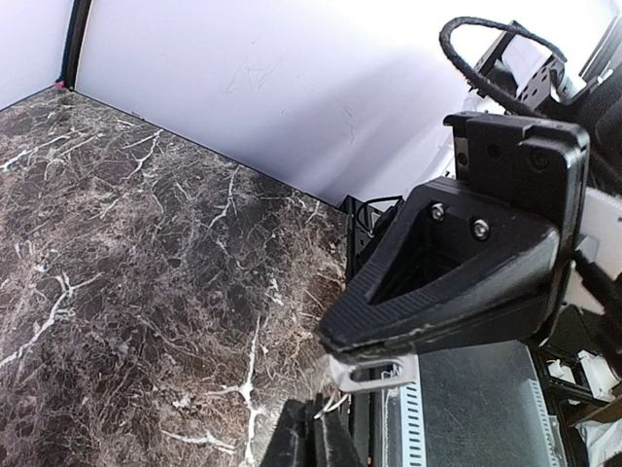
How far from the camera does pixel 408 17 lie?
0.489 m

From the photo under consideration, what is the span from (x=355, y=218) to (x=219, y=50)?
43.3 centimetres

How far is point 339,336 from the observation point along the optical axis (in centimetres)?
9.4

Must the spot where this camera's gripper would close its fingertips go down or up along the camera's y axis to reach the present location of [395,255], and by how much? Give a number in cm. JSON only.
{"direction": "up", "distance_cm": 4.7}

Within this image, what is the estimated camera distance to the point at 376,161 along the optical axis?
0.671 m

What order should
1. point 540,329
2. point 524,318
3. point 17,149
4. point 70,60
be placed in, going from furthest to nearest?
point 70,60, point 17,149, point 540,329, point 524,318

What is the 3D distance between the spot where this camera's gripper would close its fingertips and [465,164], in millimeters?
111

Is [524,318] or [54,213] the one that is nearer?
[524,318]

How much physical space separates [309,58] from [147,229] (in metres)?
0.417

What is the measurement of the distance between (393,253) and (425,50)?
1.865ft

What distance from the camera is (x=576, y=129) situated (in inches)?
3.28

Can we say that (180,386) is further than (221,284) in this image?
No

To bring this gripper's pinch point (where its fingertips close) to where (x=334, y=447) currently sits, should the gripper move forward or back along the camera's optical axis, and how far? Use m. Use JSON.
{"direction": "back", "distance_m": 0.026}

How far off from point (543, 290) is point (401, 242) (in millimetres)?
57

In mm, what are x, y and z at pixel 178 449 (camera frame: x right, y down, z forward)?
(-112, 192, 242)

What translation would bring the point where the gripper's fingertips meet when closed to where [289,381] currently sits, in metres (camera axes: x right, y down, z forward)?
(-0.018, 0.109, 0.255)

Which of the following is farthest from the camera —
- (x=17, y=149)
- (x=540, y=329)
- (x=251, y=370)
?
(x=17, y=149)

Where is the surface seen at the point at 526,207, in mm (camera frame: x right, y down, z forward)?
(76, -9, 96)

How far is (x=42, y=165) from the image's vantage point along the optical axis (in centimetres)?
38.6

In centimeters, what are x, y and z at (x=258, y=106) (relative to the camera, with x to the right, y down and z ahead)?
(-9.1, -25.7, 63.1)

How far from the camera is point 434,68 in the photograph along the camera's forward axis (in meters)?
0.539

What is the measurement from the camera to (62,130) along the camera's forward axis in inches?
17.99

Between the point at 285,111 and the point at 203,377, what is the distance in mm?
509

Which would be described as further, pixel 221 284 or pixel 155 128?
pixel 155 128

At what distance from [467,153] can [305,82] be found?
1.787 ft

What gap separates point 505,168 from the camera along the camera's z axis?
101 millimetres

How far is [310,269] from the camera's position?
0.502 m
